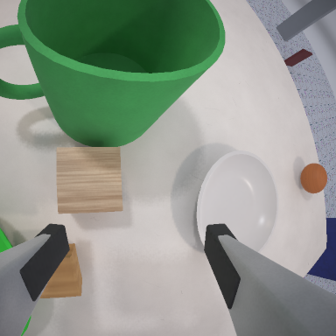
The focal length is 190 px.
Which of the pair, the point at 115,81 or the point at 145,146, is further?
the point at 145,146

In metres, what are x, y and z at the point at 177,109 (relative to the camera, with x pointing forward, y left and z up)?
(0.162, -0.008, 0.051)

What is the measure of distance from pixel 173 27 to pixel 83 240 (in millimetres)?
154

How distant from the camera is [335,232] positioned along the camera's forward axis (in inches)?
51.08

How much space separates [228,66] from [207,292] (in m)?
0.24

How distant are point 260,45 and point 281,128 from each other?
138 millimetres

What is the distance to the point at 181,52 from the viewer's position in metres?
0.10

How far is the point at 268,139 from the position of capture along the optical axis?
20.4cm

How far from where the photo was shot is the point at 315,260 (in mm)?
238

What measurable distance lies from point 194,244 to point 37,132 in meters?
0.15

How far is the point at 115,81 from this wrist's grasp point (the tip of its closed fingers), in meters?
0.07

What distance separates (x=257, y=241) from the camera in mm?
164

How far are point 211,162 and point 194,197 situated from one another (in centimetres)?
3.5

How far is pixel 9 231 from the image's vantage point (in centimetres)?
10.1

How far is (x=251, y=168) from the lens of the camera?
6.75 inches

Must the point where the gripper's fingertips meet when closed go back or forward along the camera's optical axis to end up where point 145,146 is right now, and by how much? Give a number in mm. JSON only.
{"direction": "forward", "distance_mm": 60}

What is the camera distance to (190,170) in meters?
0.16

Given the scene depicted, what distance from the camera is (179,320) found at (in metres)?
0.14

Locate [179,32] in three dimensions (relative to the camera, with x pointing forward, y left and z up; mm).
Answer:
(98, -9, 81)

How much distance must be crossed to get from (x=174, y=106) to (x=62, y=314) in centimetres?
19.7

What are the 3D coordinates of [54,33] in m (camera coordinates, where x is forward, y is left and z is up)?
(0.080, 0.064, 0.078)
